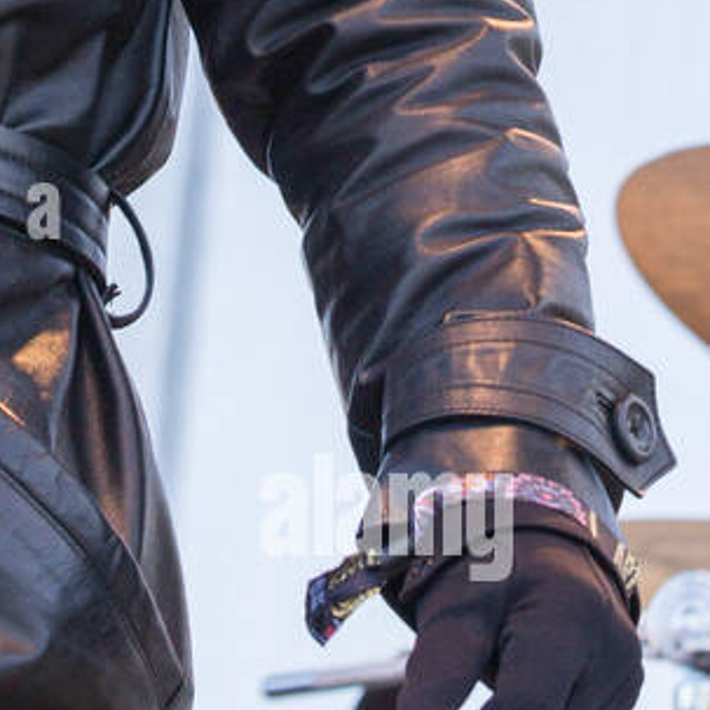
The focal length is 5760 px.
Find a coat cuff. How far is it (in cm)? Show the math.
Location: (509, 397)
Edge pixels: (359, 394), (657, 408)
Apparent size = √((657 − 359)² + (408 − 394)²) = 298 px
Physical size ≈ 10.0 cm
Distance from the camera = focal length × physical size / apparent size = 5760 × 10.0 / 298 = 193.3 cm
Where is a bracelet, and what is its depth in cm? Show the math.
Location: (418, 551)
Edge pixels: (315, 579), (594, 514)
Apparent size = √((594 − 315)² + (579 − 514)²) = 286 px
Physical size ≈ 9.6 cm
Distance from the camera = focal length × physical size / apparent size = 5760 × 9.6 / 286 = 193.3 cm
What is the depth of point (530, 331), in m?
1.938
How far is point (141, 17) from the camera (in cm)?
208.7
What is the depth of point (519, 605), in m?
1.869
